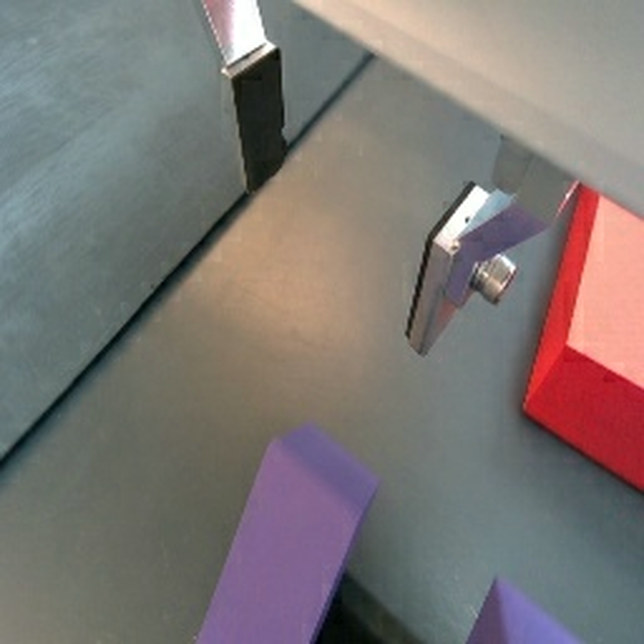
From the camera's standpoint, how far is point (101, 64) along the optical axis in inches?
9.69

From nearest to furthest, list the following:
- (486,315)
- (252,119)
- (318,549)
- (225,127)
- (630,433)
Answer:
(318,549) → (252,119) → (630,433) → (486,315) → (225,127)

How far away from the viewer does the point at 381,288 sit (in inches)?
10.37

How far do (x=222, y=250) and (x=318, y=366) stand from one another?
0.322 ft

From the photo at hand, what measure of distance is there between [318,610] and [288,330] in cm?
15.2

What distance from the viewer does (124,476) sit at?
0.20 meters

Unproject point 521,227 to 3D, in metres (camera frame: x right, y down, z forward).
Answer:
(0.051, -0.018, 0.097)

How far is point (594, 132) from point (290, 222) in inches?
9.57

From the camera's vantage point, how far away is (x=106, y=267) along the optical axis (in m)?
0.24

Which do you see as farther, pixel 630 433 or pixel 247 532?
pixel 630 433

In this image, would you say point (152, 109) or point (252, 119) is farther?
point (152, 109)

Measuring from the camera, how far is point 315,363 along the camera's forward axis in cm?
23.6

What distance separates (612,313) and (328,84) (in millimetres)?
271

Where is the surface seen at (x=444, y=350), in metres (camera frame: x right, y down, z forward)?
(0.079, 0.014, 0.241)

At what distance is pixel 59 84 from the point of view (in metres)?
0.23

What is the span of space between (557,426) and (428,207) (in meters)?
0.15

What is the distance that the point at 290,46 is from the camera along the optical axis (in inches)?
13.31

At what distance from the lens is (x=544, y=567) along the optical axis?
0.18 metres

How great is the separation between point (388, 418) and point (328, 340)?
52 millimetres

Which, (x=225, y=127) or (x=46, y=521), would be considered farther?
(x=225, y=127)

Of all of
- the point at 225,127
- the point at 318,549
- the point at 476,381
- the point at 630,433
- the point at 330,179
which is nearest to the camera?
the point at 318,549

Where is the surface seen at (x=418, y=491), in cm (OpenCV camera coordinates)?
(5.3, 6.6, 20.1)

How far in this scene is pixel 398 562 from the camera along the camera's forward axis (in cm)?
18.6
